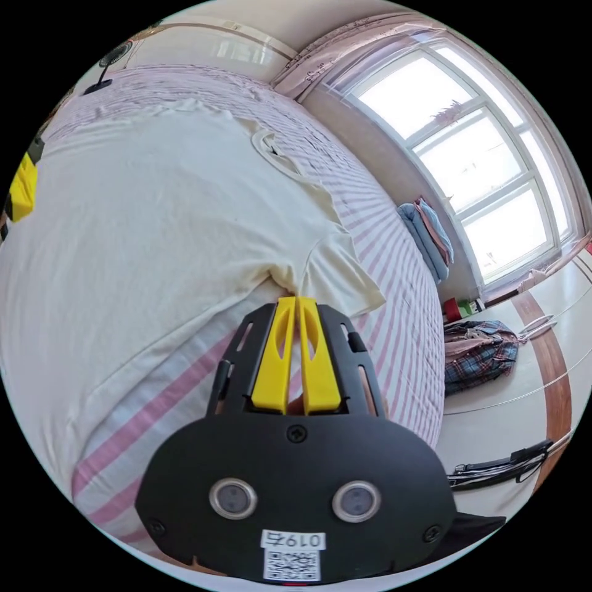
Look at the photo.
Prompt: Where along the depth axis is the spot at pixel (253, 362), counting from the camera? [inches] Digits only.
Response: 2.8

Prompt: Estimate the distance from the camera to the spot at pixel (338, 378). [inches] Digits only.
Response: 2.6

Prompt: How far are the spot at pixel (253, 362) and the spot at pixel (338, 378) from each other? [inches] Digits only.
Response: 1.5

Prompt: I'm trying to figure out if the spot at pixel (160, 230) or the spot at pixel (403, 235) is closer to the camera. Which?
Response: spot at pixel (160, 230)

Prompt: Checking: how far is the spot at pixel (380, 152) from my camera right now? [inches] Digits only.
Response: 45.3

